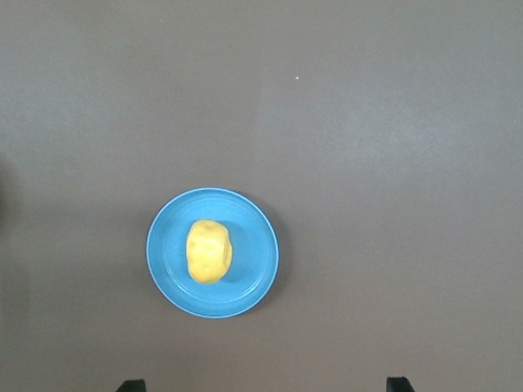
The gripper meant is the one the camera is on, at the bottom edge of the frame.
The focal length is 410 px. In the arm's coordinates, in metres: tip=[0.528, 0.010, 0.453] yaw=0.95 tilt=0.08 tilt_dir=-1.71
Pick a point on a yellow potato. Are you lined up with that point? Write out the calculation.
Yellow potato: at (208, 243)
Going straight down, the gripper lands at: (305, 230)
Offset right in the image ~ -0.130 m
Offset up in the image ~ -0.008 m
Image right, in the arm's axes = (cos(yaw), sin(yaw)) = (cos(0.95), sin(0.95)) = (0.582, 0.813)
Image up, in the arm's axes = (-sin(yaw), cos(yaw)) = (-0.813, 0.582)
Move = offset right * image right + offset up * image up = -0.130 * (0.582, 0.813) + (-0.008) * (-0.813, 0.582) = (-0.069, -0.110) m
New position = tip + move = (0.528, 0.010) + (-0.069, -0.110) = (0.459, -0.100) m
Length of the move = sqrt((-0.069)**2 + (-0.110)**2) = 0.130 m
Lined up (within 0.02 m)? 0.130 >= 0.02, so no
